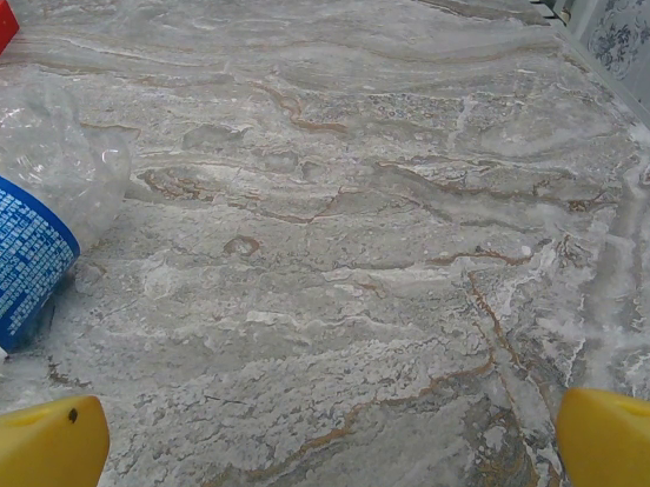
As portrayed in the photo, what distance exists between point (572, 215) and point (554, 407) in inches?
3.90

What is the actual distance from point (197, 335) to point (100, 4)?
0.298m

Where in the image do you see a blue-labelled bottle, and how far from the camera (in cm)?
[8,241], 13.9 cm

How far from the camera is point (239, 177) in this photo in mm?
225

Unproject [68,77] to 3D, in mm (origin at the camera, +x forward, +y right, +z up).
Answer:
(277, -155, 101)

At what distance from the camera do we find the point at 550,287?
18.9cm

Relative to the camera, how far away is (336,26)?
0.329 metres

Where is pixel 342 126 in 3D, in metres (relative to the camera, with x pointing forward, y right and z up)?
(0.254, 0.009, 0.065)

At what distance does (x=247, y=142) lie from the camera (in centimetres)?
24.2

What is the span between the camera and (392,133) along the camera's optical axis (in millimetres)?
251

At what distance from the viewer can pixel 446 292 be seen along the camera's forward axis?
18.5 centimetres

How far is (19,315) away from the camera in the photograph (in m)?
0.146

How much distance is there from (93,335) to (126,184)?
0.060 m

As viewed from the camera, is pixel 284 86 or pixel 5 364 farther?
pixel 284 86

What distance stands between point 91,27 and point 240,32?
0.103 m

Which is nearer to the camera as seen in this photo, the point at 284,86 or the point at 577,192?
the point at 577,192

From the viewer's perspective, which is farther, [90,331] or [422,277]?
[422,277]

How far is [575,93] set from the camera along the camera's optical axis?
0.284 meters
